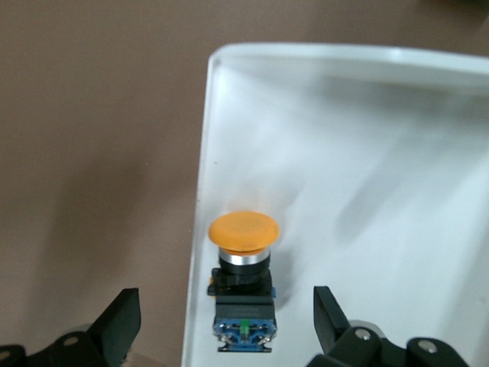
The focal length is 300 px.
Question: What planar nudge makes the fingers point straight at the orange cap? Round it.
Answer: Right 1 centimetre and up 3 centimetres.

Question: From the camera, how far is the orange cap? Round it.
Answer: 16 centimetres.

